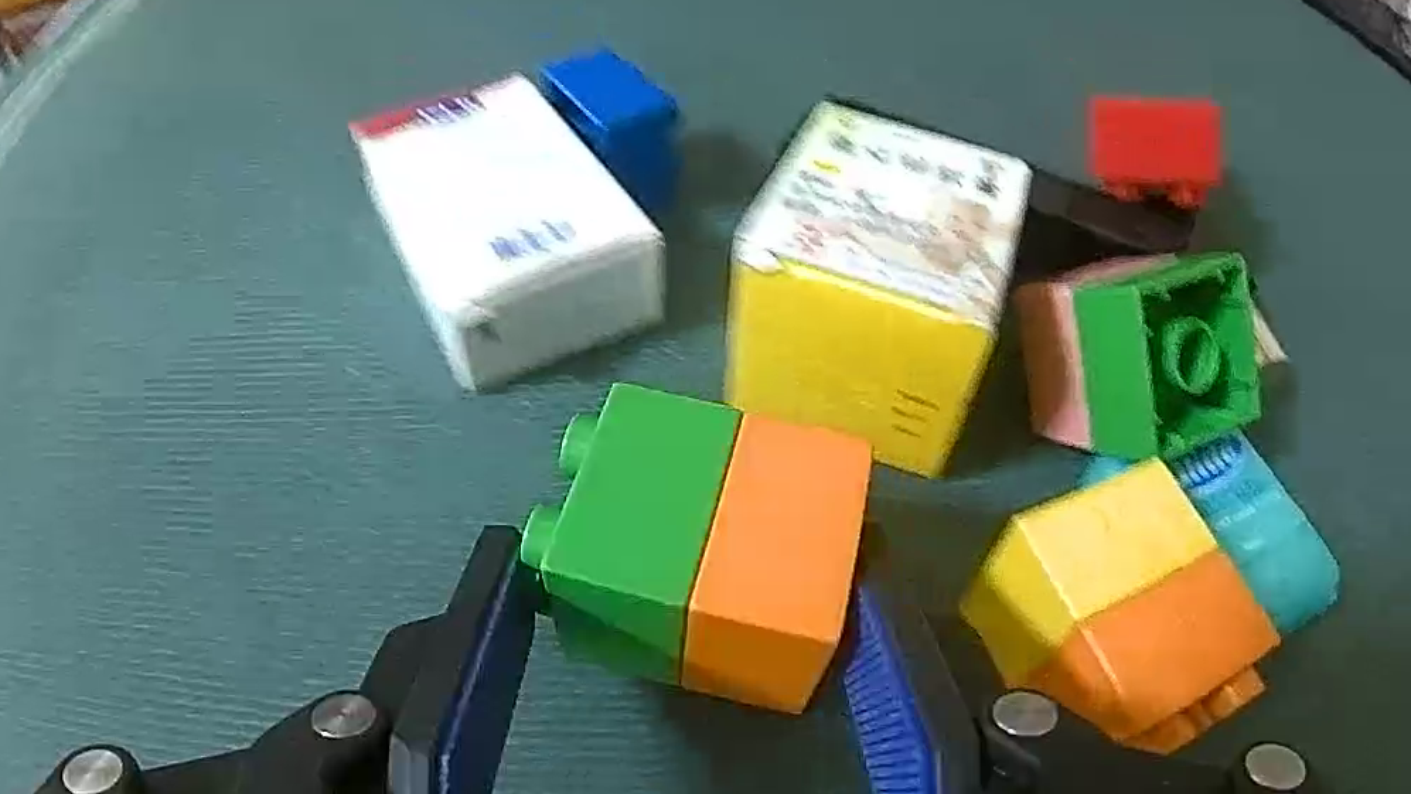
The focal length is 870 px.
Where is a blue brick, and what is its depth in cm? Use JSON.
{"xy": [612, 119], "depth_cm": 19.6}
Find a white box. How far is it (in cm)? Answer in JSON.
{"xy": [513, 232], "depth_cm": 17.5}
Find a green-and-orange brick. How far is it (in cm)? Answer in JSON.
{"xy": [718, 558], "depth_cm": 10.7}
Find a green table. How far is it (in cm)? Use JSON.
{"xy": [152, 459], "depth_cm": 16.6}
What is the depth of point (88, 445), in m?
0.168
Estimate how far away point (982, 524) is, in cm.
15.6
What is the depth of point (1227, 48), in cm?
31.3
